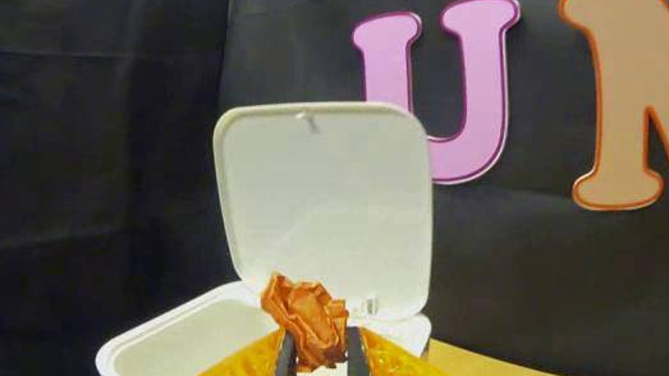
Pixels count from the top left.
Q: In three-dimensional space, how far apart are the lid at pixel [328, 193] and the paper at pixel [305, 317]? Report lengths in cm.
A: ~19cm.
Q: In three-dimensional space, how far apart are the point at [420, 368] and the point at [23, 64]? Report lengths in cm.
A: ~91cm.
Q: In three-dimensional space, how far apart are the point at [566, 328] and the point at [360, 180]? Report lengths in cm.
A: ~45cm.
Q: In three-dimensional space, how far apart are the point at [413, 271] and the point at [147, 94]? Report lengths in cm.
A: ~78cm.
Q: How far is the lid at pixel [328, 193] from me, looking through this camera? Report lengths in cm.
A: ~33cm.
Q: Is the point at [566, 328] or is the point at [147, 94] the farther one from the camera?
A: The point at [147, 94].
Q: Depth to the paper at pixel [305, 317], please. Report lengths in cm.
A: ~15cm.
